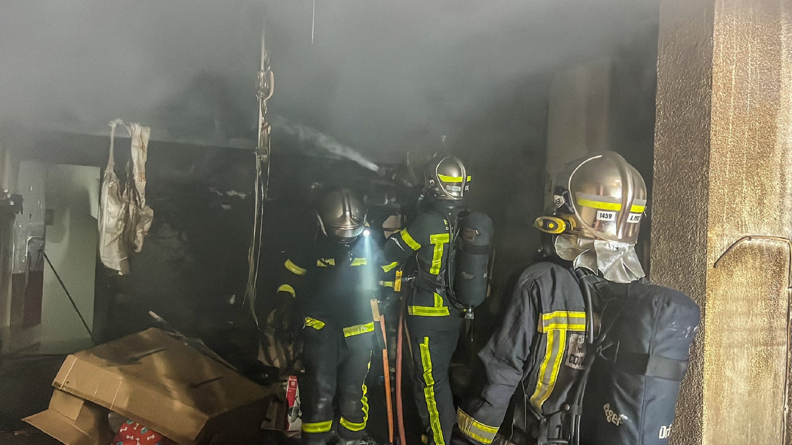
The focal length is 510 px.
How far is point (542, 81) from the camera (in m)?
2.399
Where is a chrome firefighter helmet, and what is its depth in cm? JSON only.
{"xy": [598, 216], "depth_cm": 183.3}
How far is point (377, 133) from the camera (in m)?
2.532
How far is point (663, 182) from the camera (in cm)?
208.2
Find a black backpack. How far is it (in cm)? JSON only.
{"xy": [639, 368], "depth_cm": 166.5}
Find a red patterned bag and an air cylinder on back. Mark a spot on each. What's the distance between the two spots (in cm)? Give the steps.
Red patterned bag: at (138, 435), depth ≈ 231.8 cm
Air cylinder on back: at (473, 259), depth ≈ 248.0 cm
Gap in the image plane ≈ 172.1 cm
Depth gap = 248.0 − 231.8 = 16.2 cm
Total distance = √(gap in the image plane² + depth gap²) = √(172.1² + 16.2²) = 172.9 cm
